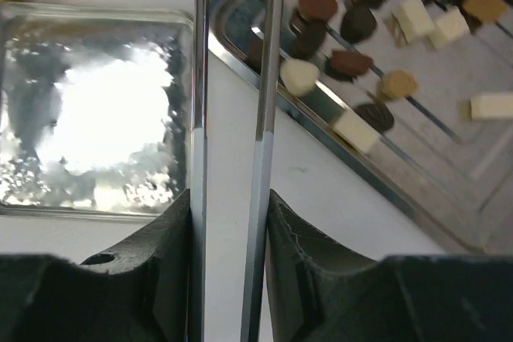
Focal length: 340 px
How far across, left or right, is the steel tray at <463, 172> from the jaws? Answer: 0.209 m right, more or less.
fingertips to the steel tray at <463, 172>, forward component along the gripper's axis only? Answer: Estimated 0.096 m.
